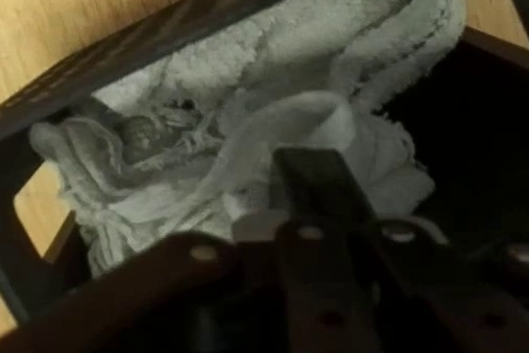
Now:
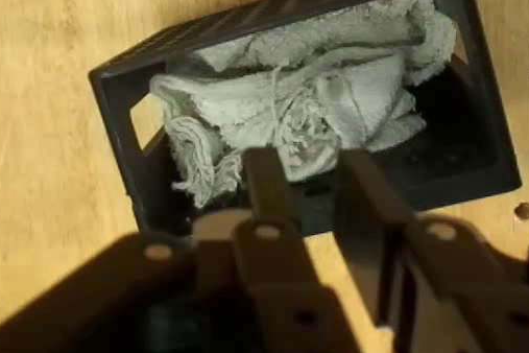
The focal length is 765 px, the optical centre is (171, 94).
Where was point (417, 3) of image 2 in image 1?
out of view
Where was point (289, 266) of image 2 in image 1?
on the gripper
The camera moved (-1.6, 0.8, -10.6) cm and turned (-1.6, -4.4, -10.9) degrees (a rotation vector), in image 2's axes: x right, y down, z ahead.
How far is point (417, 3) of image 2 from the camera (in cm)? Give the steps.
In image 1: out of view, so can't triangulate
Depth: about 30.6 cm
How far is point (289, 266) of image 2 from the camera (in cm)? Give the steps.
In image 1: it moves with the camera, so can't triangulate
Depth: about 11.7 cm
